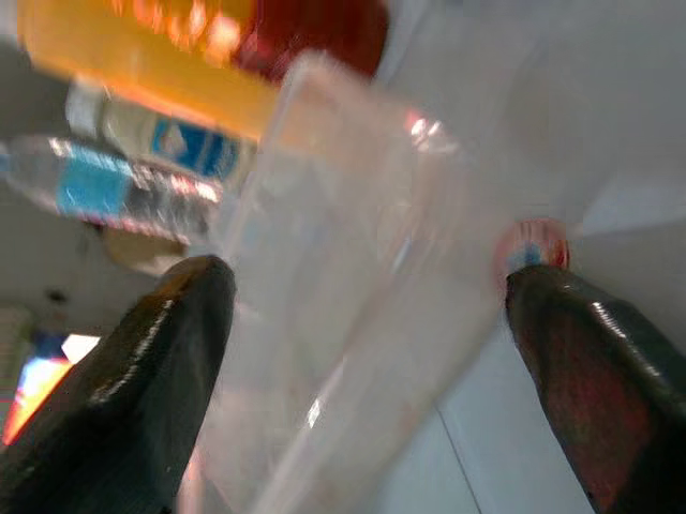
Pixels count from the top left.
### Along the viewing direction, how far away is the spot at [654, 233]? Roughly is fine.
8 cm

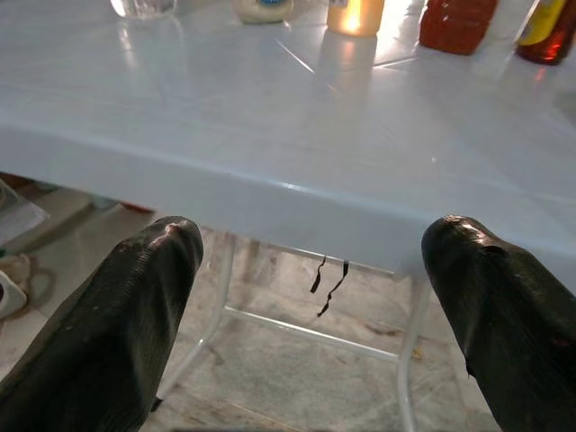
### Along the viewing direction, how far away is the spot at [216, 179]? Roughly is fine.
18 cm

